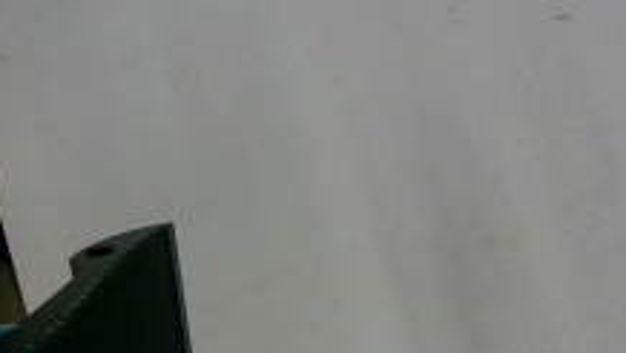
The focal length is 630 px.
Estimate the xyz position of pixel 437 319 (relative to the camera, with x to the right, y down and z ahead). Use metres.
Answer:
(0.044, 0.050, 0.213)

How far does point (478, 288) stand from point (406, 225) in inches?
1.33

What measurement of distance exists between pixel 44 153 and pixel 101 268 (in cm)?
18.6

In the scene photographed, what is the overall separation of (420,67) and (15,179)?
0.518 ft

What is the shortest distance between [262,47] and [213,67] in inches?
0.79

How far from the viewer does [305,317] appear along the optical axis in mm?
223

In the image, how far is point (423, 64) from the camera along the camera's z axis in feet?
0.754

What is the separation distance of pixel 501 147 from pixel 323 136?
0.065m

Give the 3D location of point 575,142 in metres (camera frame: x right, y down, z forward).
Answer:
(0.094, -0.013, 0.214)

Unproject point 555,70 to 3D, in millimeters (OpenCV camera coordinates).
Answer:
(89, -39, 220)

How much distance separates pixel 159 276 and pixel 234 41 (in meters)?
0.165

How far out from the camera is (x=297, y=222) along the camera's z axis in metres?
0.229

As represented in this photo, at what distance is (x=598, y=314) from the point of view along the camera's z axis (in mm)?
202

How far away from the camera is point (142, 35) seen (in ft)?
0.835

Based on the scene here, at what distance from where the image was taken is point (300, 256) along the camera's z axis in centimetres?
22.7

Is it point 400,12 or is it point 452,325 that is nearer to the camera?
point 452,325

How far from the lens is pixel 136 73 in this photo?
252mm

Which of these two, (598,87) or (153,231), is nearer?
(153,231)

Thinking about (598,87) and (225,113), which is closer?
(598,87)

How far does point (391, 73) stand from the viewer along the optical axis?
232 millimetres

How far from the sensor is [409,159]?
0.737 ft

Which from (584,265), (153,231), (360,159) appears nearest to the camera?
(153,231)

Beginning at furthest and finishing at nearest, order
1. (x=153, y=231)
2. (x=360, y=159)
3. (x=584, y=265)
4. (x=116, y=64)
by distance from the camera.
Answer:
(x=116, y=64) > (x=360, y=159) > (x=584, y=265) > (x=153, y=231)
